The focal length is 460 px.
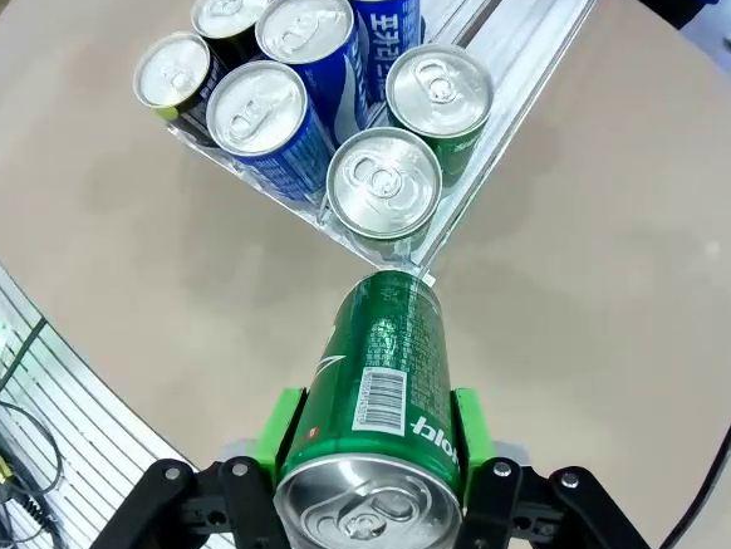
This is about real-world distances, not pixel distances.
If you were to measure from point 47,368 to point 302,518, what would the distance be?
588 millimetres

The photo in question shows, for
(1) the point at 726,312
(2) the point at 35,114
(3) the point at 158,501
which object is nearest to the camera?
(3) the point at 158,501

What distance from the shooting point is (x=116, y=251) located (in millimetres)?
361

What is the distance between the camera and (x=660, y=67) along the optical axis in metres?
0.328

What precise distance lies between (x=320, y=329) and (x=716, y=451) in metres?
0.379

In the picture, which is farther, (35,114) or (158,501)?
(35,114)

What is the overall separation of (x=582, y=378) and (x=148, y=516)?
0.324 metres

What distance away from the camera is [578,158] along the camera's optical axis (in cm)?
33.0

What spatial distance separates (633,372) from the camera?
31.6 cm

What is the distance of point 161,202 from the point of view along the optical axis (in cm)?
36.0

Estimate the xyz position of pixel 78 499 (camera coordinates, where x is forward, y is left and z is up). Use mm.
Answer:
(483, 402, -309)

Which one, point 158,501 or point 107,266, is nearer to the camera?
point 158,501

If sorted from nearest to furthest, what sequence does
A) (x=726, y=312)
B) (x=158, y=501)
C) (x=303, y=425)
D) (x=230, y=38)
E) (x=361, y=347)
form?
(x=158, y=501) < (x=303, y=425) < (x=361, y=347) < (x=230, y=38) < (x=726, y=312)

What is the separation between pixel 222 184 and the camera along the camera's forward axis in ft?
1.166

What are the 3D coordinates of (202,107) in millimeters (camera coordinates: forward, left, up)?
(245, 97, 100)

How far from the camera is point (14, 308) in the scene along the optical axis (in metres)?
0.511

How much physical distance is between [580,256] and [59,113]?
519 millimetres

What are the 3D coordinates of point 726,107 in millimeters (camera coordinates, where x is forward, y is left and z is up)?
(319, -353, 167)

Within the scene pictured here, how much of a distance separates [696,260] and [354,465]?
1.209 feet

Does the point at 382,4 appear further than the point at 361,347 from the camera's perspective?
Yes

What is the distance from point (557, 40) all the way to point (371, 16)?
0.209 metres

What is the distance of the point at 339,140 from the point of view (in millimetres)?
303

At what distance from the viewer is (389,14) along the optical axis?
0.721 ft
